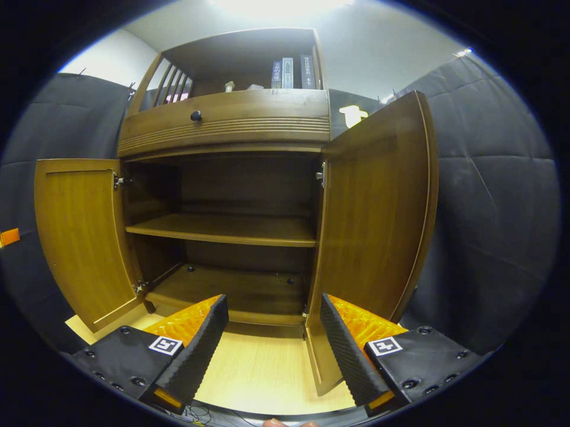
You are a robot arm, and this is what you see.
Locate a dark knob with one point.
(x=196, y=115)
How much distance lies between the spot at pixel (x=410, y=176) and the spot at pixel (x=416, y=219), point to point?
Between the spot at pixel (x=410, y=176) and the spot at pixel (x=416, y=219), the distance is 3.5 centimetres.
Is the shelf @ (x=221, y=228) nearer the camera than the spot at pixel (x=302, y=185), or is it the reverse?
Measured from the camera, the closer of the shelf @ (x=221, y=228) and the spot at pixel (x=302, y=185) is the shelf @ (x=221, y=228).
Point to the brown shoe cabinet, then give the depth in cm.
(x=227, y=121), 34.2 centimetres
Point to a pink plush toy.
This image doesn't seem to have a pink plush toy in it.
